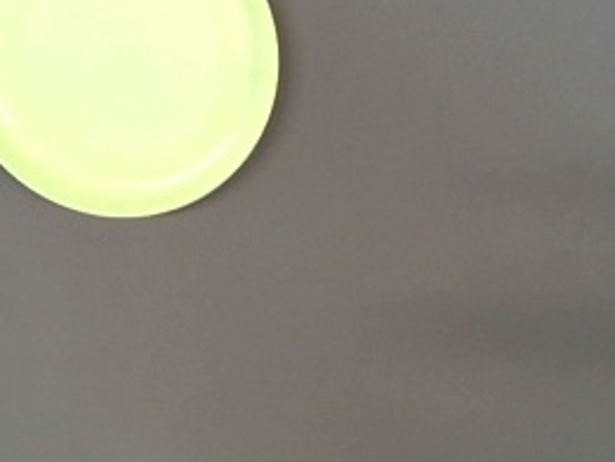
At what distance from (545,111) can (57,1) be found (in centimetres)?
29.1

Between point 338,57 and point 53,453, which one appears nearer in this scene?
point 338,57

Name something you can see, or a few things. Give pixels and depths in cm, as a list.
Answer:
- yellow plate (118, 50): 52.7 cm

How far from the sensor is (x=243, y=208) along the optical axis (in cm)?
56.1

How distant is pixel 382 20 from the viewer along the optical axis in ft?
1.73

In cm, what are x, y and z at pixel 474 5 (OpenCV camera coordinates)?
(9.6, -12.9, 52.8)

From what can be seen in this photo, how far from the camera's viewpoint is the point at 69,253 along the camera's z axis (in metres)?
0.57

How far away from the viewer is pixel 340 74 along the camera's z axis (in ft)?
1.76

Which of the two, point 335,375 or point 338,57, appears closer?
point 338,57

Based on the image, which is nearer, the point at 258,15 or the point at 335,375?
the point at 258,15

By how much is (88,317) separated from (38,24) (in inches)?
7.23

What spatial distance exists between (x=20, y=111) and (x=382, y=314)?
10.05 inches

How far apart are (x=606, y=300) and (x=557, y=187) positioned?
0.08m

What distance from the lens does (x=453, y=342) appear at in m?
0.59

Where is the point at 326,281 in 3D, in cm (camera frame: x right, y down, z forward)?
(1.2, 3.2, 57.7)

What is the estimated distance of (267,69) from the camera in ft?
1.72

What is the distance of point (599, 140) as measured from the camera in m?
0.55

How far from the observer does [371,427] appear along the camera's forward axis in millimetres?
609
